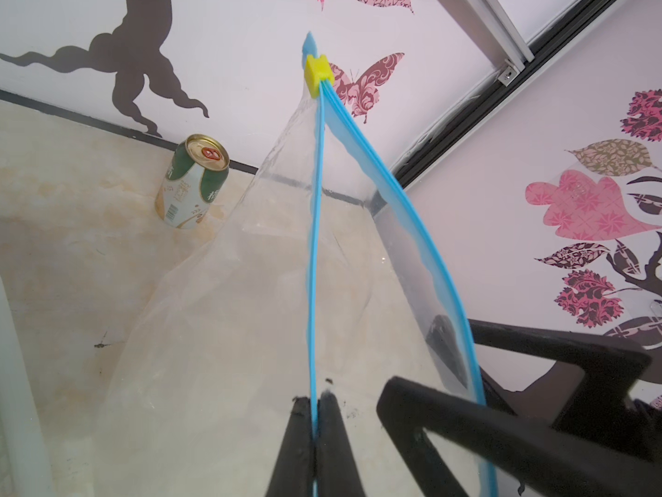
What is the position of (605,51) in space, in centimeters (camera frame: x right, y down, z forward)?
(46.8, -31.6, 55.3)

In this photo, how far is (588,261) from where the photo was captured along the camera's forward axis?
545 mm

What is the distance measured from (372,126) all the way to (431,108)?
0.136m

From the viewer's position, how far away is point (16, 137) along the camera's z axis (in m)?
0.335

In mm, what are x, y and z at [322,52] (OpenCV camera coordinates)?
(-16, -301, 502)

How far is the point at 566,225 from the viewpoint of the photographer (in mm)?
570

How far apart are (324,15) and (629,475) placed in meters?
0.540

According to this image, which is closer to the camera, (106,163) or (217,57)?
(106,163)

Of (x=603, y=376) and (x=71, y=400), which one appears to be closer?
(x=603, y=376)

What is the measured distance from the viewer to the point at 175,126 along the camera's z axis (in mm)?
500

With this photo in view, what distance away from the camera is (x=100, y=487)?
0.251 meters

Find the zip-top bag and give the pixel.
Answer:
(208, 359)

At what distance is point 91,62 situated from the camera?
390 mm

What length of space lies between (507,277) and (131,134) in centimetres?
70.8

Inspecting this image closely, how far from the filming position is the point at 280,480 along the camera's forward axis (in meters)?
0.064

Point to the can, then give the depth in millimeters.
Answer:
(194,184), 355 millimeters

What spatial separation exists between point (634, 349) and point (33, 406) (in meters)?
0.302

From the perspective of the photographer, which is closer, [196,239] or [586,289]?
[196,239]

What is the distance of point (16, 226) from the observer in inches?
11.62
